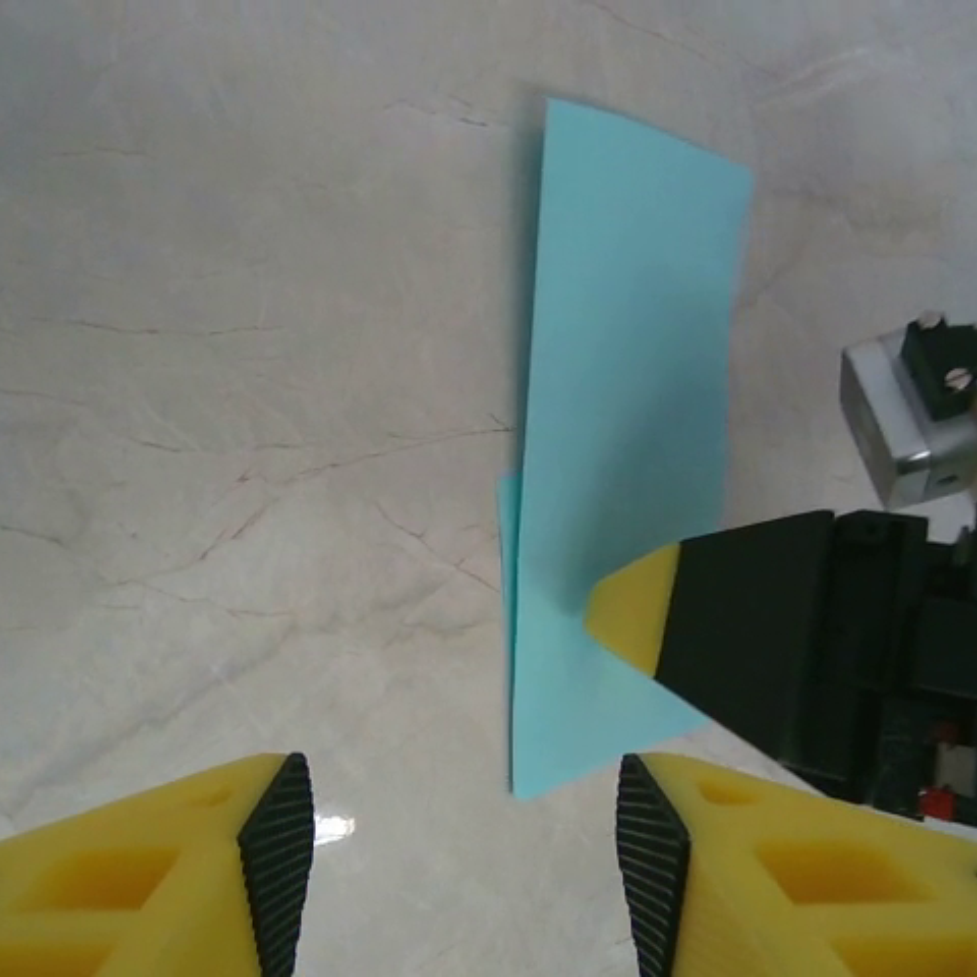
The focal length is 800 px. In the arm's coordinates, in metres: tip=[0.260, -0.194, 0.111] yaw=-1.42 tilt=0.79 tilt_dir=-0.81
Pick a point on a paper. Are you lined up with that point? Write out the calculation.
Paper: pixel (631, 347)
Where the gripper would land if lowered vertically: (168, 651)
Error right in the picture: about 0.143 m
Error up in the picture: about 0.074 m
Picture right, in the arm's axes = (cos(yaw), sin(yaw)) = (cos(-1.42), sin(-1.42)) = (0.150, -0.989)
Picture up, in the arm's axes = (-sin(yaw), cos(yaw)) = (0.989, 0.150)
Move = error right * picture right + error up * picture up = 0.143 * (0.150, -0.989) + 0.074 * (0.989, 0.150) = (0.095, -0.130) m
New position = tip + move = (0.260, -0.194) + (0.095, -0.130) = (0.355, -0.324) m
Distance to move = sqrt(0.095^2 + (-0.130)^2) = 0.161 m
Lined up (within 0.02 m)? 0.161 >= 0.02, so no
